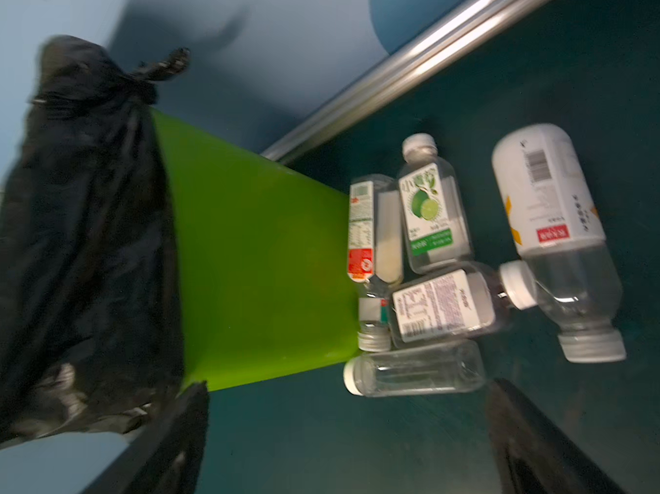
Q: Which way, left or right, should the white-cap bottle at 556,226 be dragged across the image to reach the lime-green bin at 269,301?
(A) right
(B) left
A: (B) left
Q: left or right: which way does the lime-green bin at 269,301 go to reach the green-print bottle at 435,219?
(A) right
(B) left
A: (A) right
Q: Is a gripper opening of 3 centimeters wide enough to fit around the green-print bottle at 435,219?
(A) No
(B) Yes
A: (A) No
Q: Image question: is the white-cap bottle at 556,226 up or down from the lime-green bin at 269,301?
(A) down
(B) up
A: (B) up
